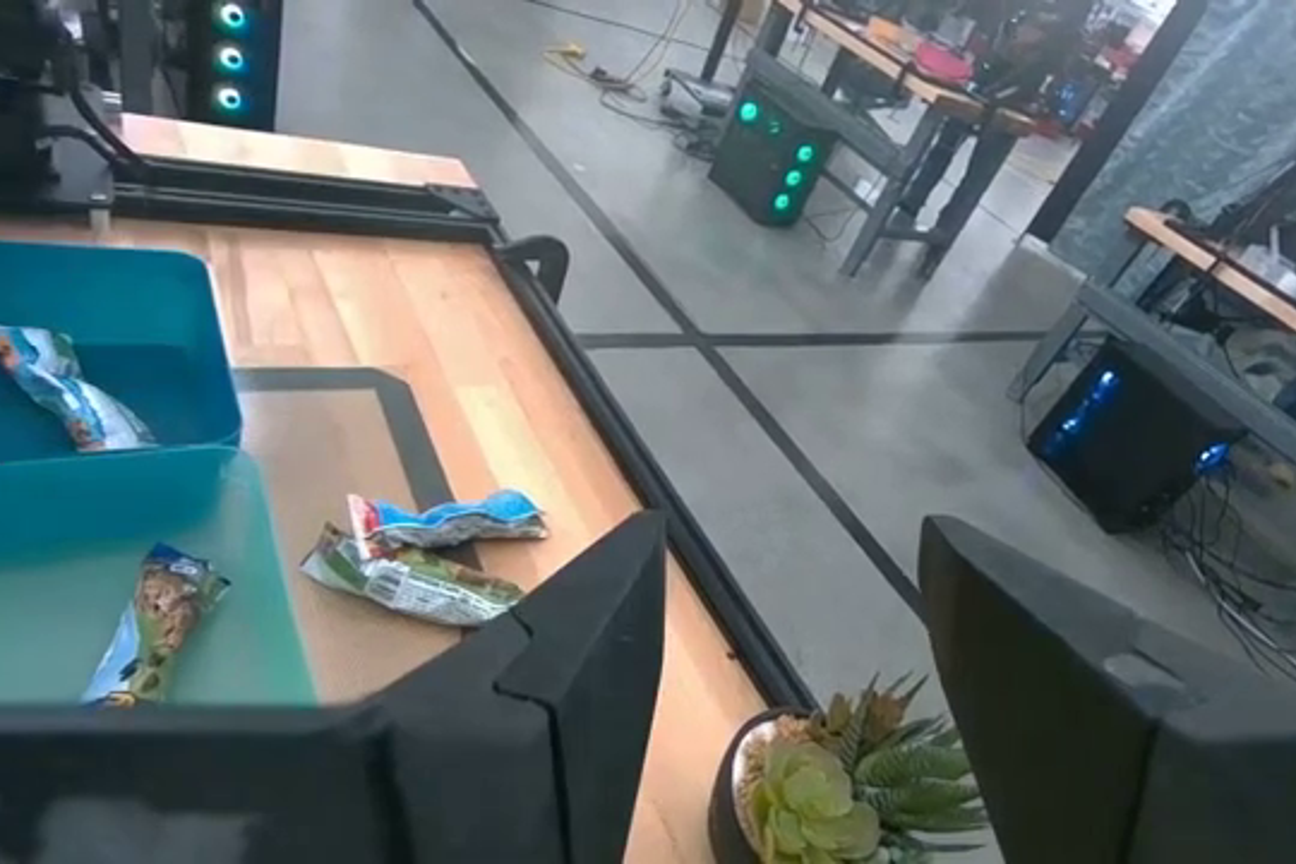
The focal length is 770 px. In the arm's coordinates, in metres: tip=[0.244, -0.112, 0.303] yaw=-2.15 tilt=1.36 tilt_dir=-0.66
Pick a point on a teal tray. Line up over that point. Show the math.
Teal tray: pixel (56, 524)
Where the gripper would land: below the picture
Error right in the picture ≈ -0.248 m
Error up in the picture ≈ 0.202 m
Picture right, in the arm's axes = (cos(yaw), sin(yaw)) = (cos(-2.15), sin(-2.15)) = (-0.547, -0.837)
Picture up, in the arm's axes = (-sin(yaw), cos(yaw)) = (0.837, -0.547)
Move = error right × picture right + error up × picture up = -0.248 × (-0.547, -0.837) + 0.202 × (0.837, -0.547) = (0.305, 0.097) m
New position = tip + move = (0.244, -0.112) + (0.305, 0.097) = (0.549, -0.015) m
Distance to move = √(0.305² + 0.097²) = 0.320 m
Lined up before moving (within 0.02 m)? 0.320 ≥ 0.02, so no
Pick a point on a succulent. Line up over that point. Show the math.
Succulent: pixel (819, 829)
Where the gripper would land: below the picture
Error right in the picture ≈ 0.134 m
Error up in the picture ≈ 0.108 m
Picture right, in the arm's axes = (cos(yaw), sin(yaw)) = (cos(-2.15), sin(-2.15)) = (-0.547, -0.837)
Picture up, in the arm's axes = (-sin(yaw), cos(yaw)) = (0.837, -0.547)
Move = error right × picture right + error up × picture up = 0.134 × (-0.547, -0.837) + 0.108 × (0.837, -0.547) = (0.017, -0.171) m
New position = tip + move = (0.244, -0.112) + (0.017, -0.171) = (0.261, -0.283) m
Distance to move = √(0.017² + (-0.171)²) = 0.172 m
Lined up before moving (within 0.02 m)? 0.172 ≥ 0.02, so no
